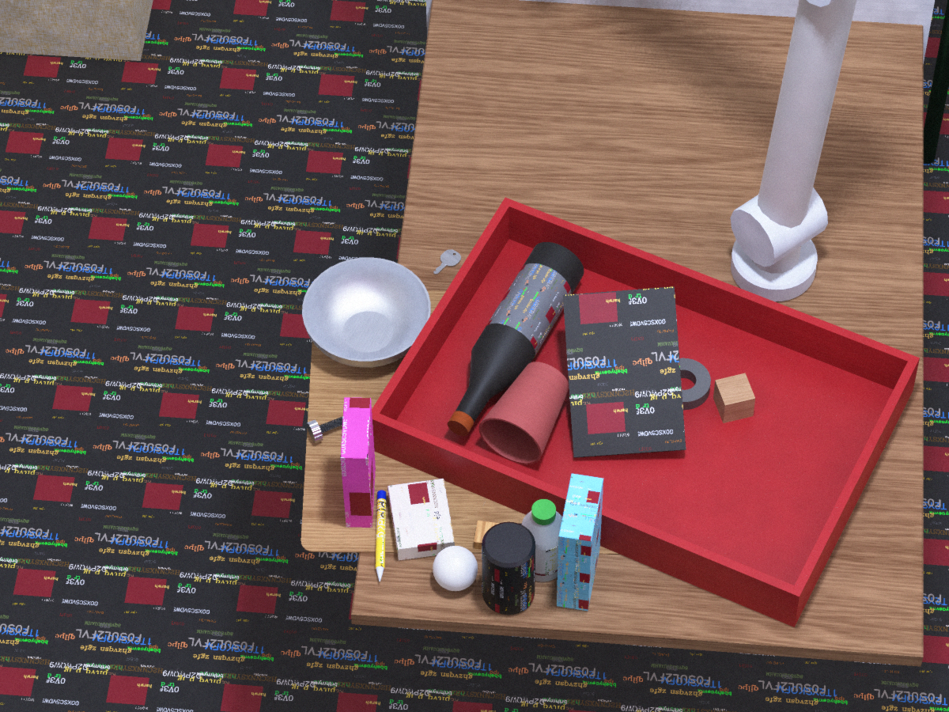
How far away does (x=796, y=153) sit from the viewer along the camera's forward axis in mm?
3642

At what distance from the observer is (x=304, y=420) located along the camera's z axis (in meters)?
4.64

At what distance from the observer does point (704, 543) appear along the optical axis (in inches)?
144.01

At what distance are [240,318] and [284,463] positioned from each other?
0.982 feet

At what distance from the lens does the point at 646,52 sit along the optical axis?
13.590 ft

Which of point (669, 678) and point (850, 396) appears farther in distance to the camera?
point (669, 678)

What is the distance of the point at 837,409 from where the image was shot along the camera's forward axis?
377.6 cm

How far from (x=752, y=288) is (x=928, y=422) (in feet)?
2.83

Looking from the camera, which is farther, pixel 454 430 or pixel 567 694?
pixel 567 694

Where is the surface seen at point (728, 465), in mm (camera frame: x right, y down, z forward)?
(329, 142, 3726)

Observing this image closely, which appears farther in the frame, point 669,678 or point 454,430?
point 669,678

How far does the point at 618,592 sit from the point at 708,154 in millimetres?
725

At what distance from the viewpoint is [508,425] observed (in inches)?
147.51

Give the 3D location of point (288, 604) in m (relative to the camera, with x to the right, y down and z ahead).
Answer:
(-0.288, 0.383, 4.445)

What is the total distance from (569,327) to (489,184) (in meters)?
0.35

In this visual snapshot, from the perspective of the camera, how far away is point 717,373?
381.0 centimetres

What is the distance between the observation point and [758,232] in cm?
378.8
